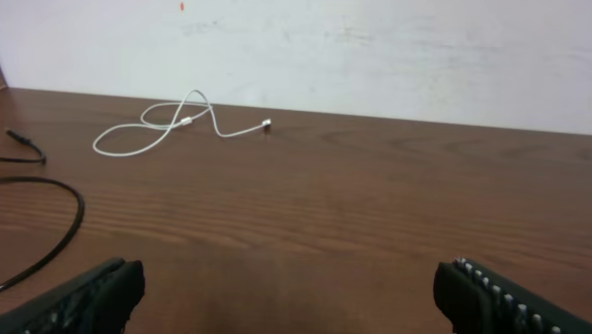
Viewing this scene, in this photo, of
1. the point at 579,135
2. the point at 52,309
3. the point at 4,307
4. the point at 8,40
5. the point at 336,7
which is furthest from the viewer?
the point at 579,135

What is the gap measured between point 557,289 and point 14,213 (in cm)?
54.6

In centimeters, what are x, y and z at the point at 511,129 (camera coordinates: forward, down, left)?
(61.9, -7.3, -41.4)

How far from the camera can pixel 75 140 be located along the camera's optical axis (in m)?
0.460

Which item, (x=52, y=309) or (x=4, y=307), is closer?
(x=52, y=309)

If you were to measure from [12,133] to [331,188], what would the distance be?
46.1 centimetres

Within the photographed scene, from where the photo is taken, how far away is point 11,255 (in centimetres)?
28.6

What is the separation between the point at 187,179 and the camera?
0.403 metres

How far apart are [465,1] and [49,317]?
2.016 feet

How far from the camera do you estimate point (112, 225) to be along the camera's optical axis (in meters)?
0.328

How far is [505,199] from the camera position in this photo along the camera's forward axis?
0.423m

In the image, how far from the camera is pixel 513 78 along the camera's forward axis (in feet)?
1.851

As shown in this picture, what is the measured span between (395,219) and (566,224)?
0.212m

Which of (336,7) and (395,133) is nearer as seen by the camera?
(336,7)

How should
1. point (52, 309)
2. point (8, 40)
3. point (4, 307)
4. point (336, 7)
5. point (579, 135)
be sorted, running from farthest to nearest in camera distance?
point (579, 135)
point (8, 40)
point (336, 7)
point (4, 307)
point (52, 309)

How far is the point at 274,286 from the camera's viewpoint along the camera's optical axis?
0.932 ft

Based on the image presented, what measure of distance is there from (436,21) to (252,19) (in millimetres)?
299

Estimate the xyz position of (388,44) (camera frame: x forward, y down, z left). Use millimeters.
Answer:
(540, -206, -155)

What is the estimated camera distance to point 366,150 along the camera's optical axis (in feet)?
1.658

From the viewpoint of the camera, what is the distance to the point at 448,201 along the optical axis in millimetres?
410

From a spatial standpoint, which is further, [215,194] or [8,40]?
[8,40]

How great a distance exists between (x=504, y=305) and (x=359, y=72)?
54.1 cm

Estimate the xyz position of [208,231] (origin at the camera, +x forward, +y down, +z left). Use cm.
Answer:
(33.2, 6.6, 9.0)
